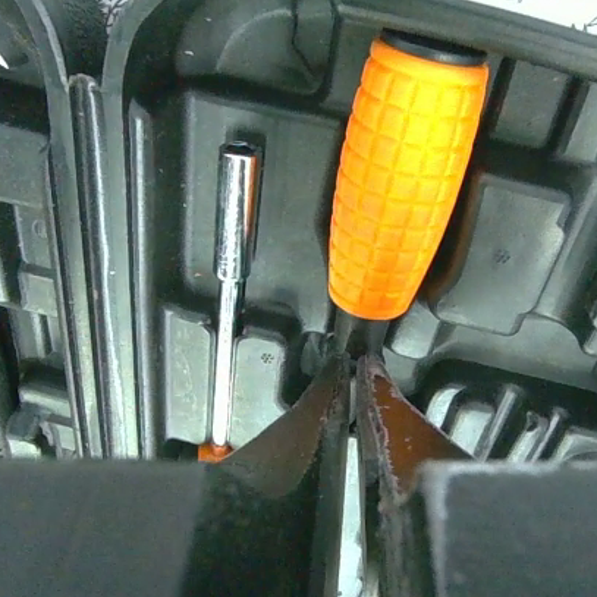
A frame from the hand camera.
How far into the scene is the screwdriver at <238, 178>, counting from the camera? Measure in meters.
I'd say 0.132 m.
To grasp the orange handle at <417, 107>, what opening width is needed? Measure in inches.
Approximately 1.0 in.
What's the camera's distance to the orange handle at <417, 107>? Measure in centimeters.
It's 11.0 cm away.
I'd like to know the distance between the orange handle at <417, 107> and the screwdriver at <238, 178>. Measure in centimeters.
Straight line: 4.5 cm.
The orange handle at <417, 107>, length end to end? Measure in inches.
Estimated 2.3 in.
